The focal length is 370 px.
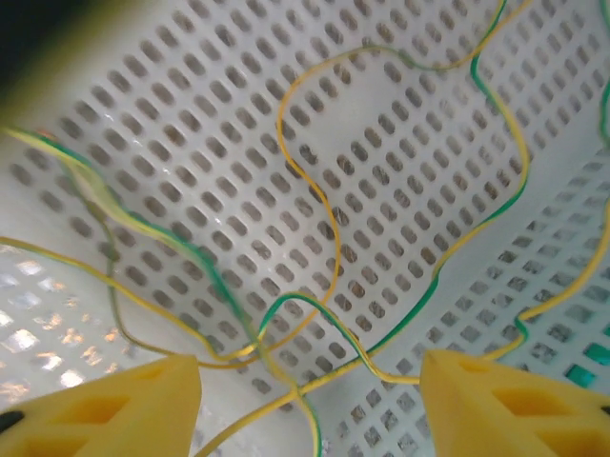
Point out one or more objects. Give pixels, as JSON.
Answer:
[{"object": "thin yellow-and-green cables", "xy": [336, 239]}]

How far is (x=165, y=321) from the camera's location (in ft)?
0.576

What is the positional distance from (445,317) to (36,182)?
0.198m

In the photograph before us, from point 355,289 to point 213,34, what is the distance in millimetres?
136

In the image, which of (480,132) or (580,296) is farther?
(480,132)

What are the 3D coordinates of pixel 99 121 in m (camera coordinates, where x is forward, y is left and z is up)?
(0.159, 0.089, 0.046)

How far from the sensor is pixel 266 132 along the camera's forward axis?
171 mm

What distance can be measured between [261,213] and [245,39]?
0.257 ft

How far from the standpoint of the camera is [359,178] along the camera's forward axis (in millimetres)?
181

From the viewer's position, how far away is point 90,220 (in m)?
0.166

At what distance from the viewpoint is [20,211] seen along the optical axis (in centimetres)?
16.1

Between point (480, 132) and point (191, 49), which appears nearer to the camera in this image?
point (191, 49)

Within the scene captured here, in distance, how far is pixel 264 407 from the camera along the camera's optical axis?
0.185m

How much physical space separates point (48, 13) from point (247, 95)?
0.087 m

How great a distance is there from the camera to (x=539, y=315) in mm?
154

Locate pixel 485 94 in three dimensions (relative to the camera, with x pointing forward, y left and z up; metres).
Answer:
(0.187, -0.091, 0.068)

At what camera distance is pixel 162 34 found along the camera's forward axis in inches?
6.26

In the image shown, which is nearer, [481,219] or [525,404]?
[525,404]
